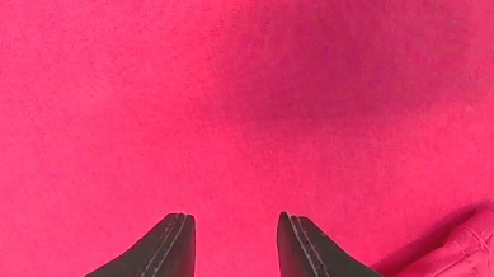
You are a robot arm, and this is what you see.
**The red cloth at 89,46, relative to the gripper: left side or right side?**
left

**How far does the hand have to reach forward to get level with the red cloth at 89,46 in inches?**
2.3 inches

